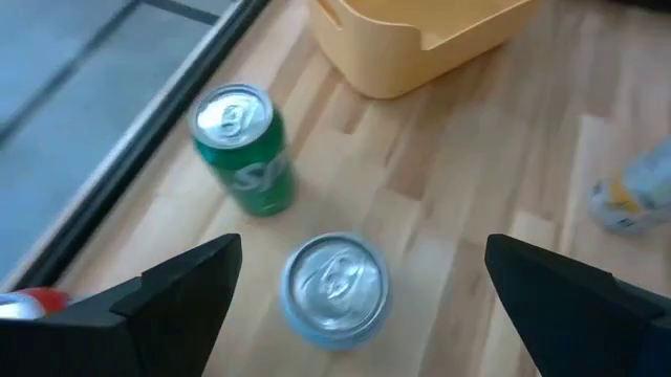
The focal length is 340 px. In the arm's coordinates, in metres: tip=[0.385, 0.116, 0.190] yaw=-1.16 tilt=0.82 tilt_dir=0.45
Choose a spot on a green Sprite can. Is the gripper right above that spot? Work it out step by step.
Green Sprite can: pixel (243, 149)
Where the gripper would land: (362, 293)
Gap right in the picture ~ -0.074 m
Gap up in the picture ~ 0.091 m
Picture right, in the arm's axes = (cos(yaw), sin(yaw)) = (cos(-1.16), sin(-1.16)) = (0.399, -0.917)
Picture up, in the arm's axes = (-sin(yaw), cos(yaw)) = (0.917, 0.399)
Move = gap right * picture right + gap up * picture up = -0.074 * (0.399, -0.917) + 0.091 * (0.917, 0.399) = (0.054, 0.104) m
Goal = tip + move = (0.385, 0.116) + (0.054, 0.104) = (0.439, 0.220) m
Distance to move = sqrt(0.054**2 + 0.104**2) = 0.117 m
Lined up (within 0.02 m)? 0.117 >= 0.02, so no
